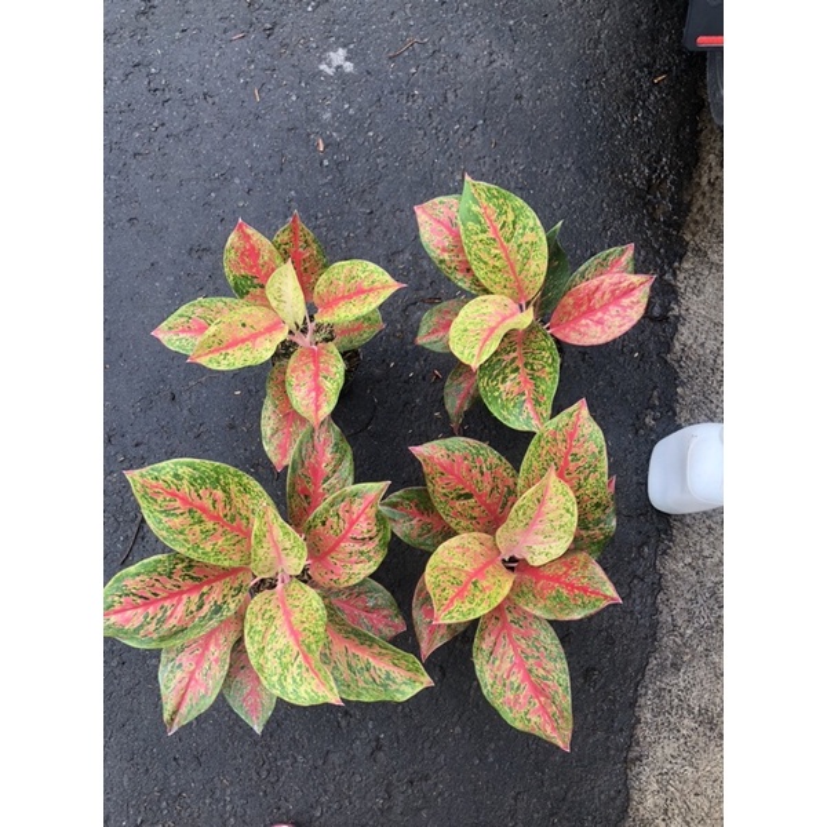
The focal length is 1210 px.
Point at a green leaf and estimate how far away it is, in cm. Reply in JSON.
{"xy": [170, 600], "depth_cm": 143.2}
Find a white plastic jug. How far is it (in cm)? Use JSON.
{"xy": [688, 470], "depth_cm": 174.7}
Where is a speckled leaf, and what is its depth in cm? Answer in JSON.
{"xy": [524, 673], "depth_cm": 150.9}
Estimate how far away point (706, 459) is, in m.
1.68
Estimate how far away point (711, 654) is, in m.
1.92
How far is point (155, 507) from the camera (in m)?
1.38
